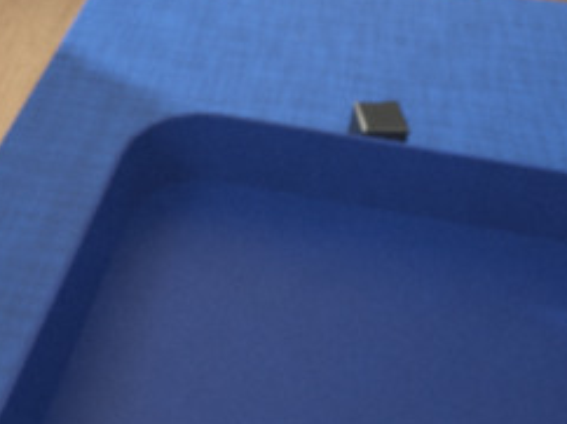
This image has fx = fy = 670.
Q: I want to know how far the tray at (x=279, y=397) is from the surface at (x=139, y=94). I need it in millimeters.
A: 224mm.
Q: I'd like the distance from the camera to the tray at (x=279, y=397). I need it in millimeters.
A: 277mm.
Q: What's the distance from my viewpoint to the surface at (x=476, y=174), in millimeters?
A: 338mm.
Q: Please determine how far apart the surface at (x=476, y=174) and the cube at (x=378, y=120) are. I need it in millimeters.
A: 67mm.
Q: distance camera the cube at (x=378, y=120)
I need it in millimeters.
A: 379mm.
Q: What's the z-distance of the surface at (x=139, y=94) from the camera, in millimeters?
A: 418mm.
